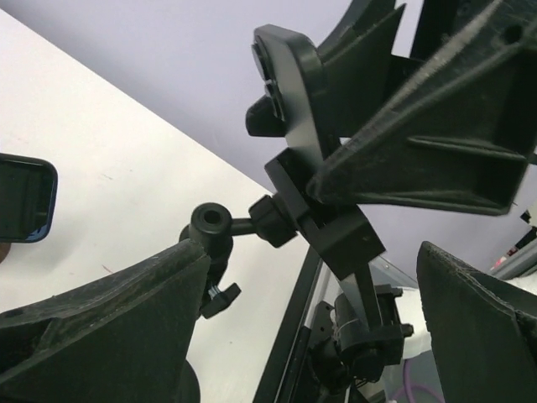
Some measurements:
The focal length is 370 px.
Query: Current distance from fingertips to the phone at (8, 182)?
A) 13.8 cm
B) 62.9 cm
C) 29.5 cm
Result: C) 29.5 cm
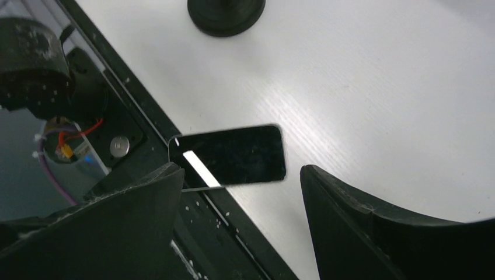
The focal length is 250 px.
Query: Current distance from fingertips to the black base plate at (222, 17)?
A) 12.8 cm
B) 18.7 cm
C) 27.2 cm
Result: C) 27.2 cm
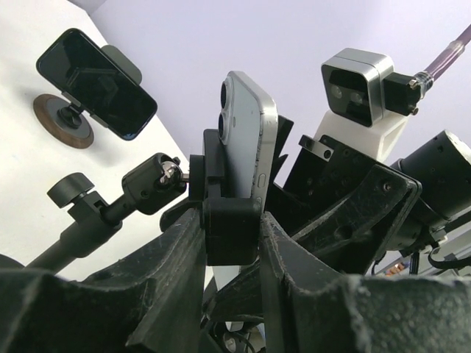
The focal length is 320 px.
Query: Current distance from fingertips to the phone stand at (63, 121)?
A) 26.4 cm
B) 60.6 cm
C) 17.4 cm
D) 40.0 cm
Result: D) 40.0 cm
